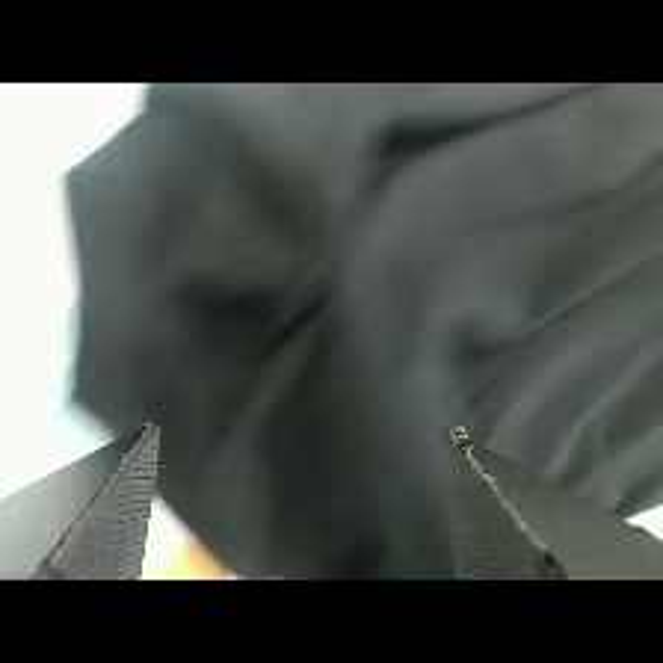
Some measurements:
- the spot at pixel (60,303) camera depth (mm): 250
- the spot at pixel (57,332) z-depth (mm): 252
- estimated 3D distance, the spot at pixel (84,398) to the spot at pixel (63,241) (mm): 58
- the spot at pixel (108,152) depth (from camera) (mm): 246
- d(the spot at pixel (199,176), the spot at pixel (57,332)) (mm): 77
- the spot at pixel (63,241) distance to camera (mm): 246
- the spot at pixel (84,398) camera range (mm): 262
